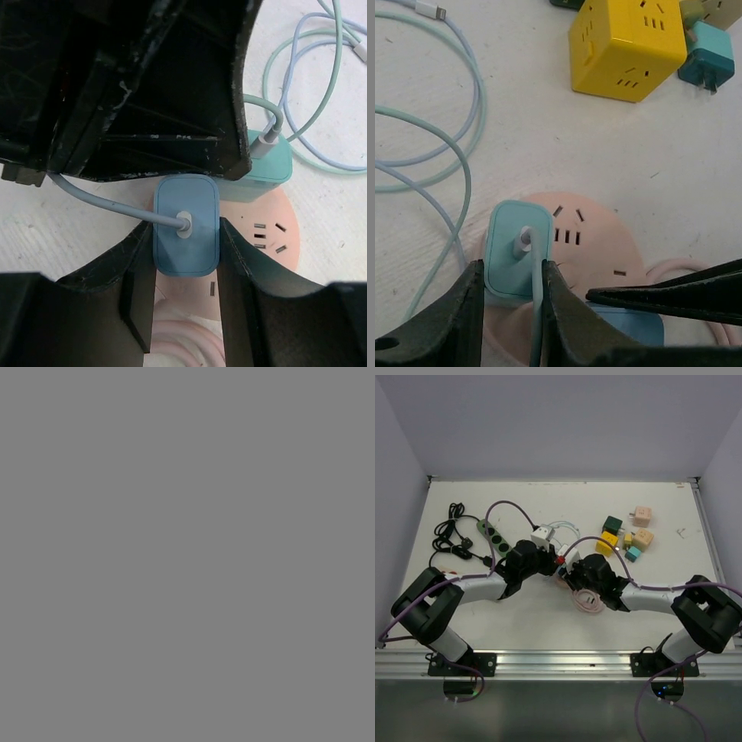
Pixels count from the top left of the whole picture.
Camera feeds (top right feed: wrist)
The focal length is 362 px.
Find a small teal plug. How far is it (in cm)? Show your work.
Position in the image: (705, 61)
Endpoints: (697, 85), (720, 29)
Size in the image = √((720 − 697)² + (85 − 29)²) = 61 px
True size ≈ 5.0 cm
Depth = focal length × true size / size in the image = 362 × 5.0 / 61 = 29.7 cm
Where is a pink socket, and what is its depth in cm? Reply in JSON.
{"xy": [589, 241], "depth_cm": 20.6}
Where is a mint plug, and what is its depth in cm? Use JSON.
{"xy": [516, 256], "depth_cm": 14.7}
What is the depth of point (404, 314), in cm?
19.6
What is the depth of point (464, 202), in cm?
22.3
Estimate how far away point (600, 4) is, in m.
0.236
